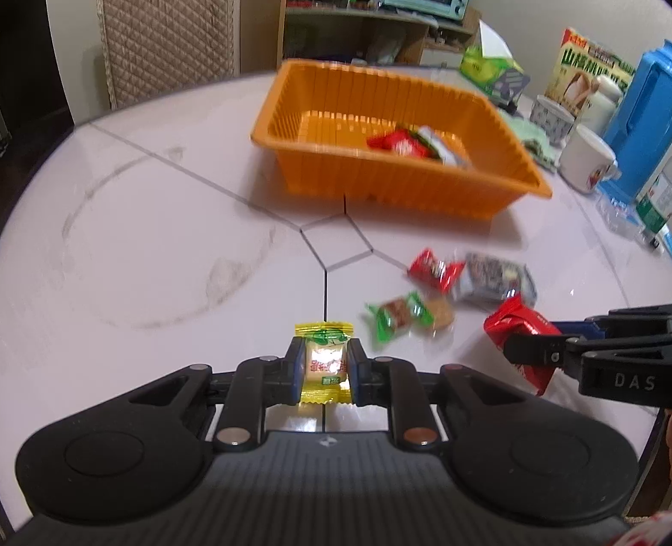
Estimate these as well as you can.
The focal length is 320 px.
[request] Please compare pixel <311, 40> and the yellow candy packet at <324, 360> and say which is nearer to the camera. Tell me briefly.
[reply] The yellow candy packet at <324, 360> is the nearer one.
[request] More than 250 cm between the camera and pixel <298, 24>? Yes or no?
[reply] No
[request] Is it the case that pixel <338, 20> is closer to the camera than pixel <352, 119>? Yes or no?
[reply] No
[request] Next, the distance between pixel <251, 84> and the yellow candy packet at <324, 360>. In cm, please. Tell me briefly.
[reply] approx 44.4 cm
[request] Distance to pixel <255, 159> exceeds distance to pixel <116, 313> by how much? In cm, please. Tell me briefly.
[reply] 11.5 cm.
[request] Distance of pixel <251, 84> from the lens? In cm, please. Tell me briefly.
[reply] Close to 41.9 cm.
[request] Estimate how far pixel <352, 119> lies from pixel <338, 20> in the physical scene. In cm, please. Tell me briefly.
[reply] They're about 116.4 cm apart.
